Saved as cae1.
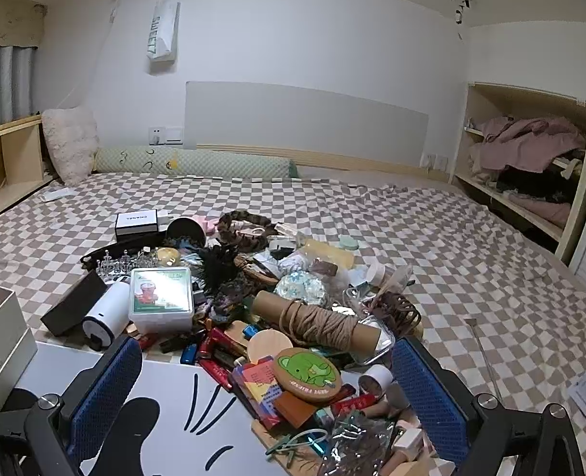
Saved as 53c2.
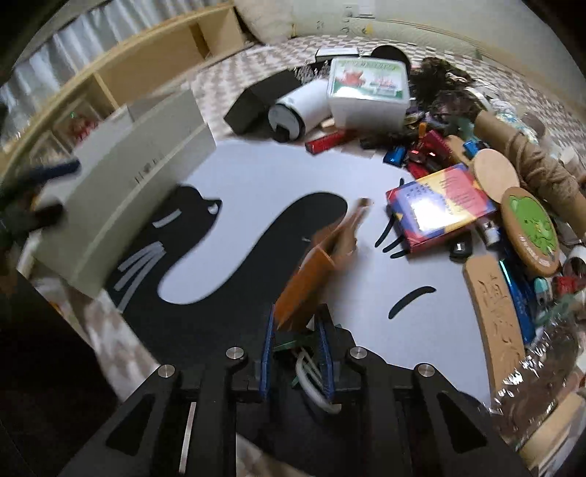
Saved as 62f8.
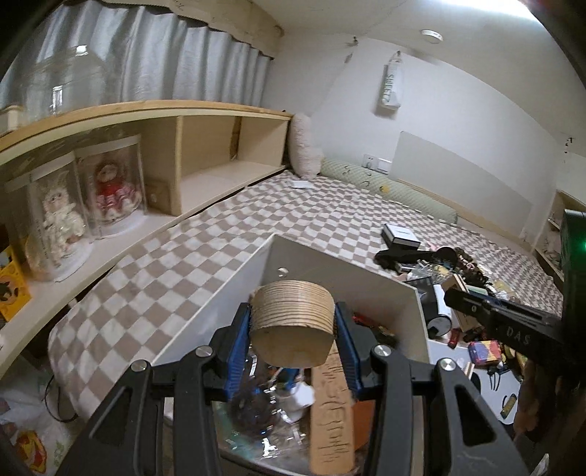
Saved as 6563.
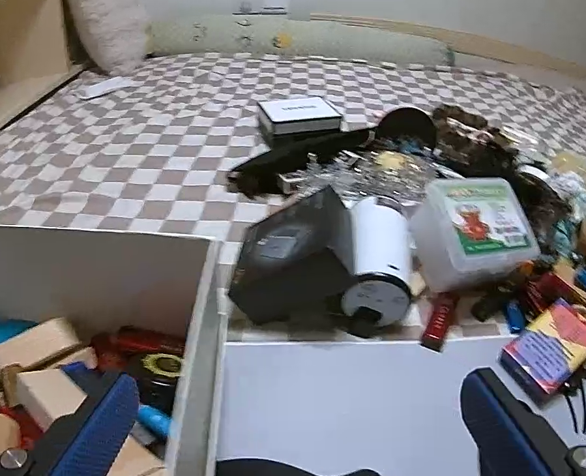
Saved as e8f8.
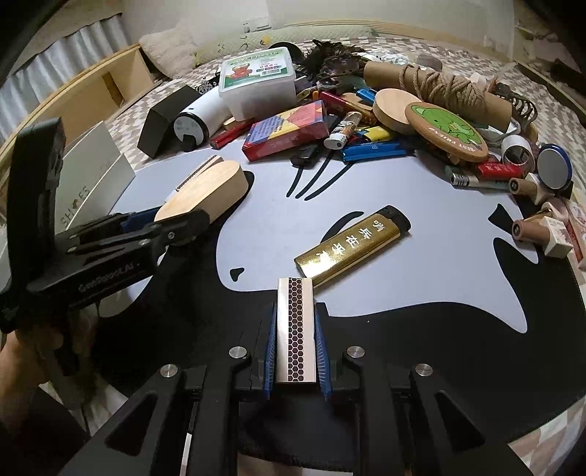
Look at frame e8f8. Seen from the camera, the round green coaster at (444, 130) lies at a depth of 15 cm.
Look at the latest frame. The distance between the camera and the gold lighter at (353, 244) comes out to 13 cm.
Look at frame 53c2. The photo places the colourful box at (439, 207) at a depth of 16 cm.
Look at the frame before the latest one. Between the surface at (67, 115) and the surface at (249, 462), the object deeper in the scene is the surface at (67, 115).
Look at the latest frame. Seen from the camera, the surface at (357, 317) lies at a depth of 12 cm.
